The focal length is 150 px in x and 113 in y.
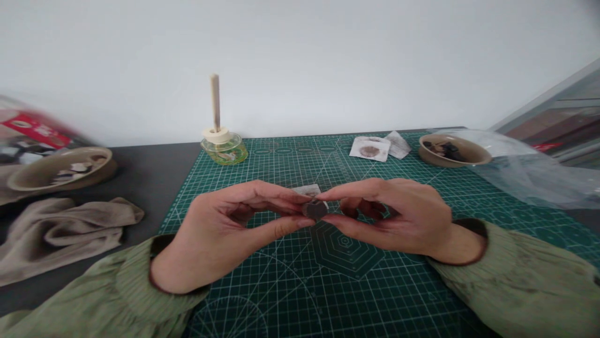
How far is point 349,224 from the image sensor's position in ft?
0.400

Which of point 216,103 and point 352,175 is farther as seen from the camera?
point 352,175

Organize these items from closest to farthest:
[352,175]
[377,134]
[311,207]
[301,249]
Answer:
[311,207], [301,249], [352,175], [377,134]

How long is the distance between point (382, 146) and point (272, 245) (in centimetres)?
31.5

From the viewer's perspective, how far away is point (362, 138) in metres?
0.333

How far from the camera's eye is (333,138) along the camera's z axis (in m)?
0.364

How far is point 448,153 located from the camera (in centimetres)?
30.2

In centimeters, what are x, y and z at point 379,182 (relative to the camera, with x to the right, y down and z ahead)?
(6.0, 1.3, 10.6)

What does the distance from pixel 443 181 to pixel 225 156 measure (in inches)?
15.69

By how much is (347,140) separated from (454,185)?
0.225 metres

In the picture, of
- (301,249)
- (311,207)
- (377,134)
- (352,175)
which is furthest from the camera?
(377,134)

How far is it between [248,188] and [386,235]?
0.426 feet

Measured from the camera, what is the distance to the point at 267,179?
0.267 m

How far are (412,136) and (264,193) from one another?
434 millimetres

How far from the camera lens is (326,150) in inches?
12.97

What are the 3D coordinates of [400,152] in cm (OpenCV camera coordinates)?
(21.8, -4.7, 30.8)

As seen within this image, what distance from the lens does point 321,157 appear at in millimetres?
312

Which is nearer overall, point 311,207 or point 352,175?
point 311,207

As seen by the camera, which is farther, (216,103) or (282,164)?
(282,164)

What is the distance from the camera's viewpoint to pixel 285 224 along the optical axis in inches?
4.89

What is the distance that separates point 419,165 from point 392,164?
0.053 m

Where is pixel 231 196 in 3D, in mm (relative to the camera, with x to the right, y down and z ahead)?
(-55, 30, 122)

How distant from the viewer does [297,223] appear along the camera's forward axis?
126 mm
